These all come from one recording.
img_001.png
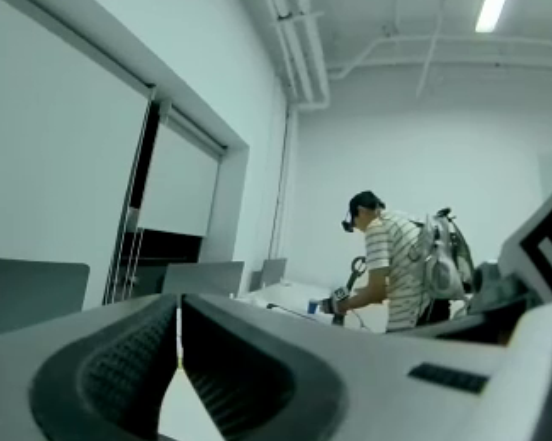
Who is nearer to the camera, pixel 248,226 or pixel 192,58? pixel 192,58
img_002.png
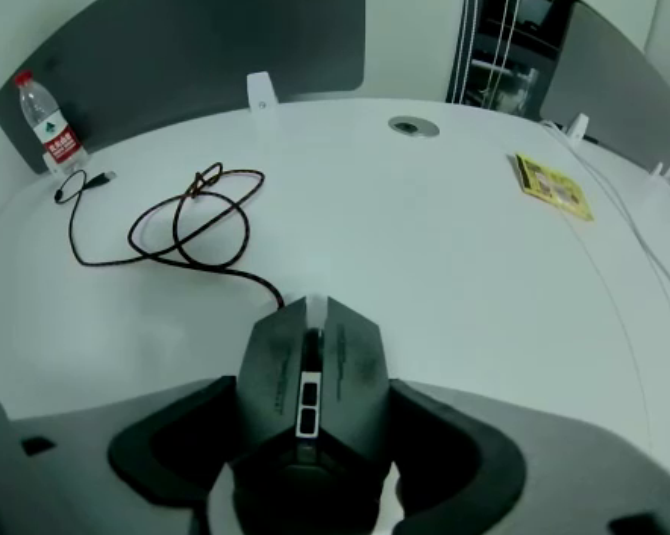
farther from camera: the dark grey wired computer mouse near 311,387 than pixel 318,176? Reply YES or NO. NO
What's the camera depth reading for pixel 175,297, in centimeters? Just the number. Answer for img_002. 13
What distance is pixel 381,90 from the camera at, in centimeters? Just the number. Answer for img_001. 283
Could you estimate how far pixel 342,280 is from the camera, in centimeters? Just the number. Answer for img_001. 272
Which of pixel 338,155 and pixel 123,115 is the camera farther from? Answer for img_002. pixel 123,115
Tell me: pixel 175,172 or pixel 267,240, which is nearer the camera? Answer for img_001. pixel 175,172
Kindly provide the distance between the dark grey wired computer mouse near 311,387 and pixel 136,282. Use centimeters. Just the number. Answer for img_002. 15
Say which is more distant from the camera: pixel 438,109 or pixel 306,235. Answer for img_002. pixel 438,109
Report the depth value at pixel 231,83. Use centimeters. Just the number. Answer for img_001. 134
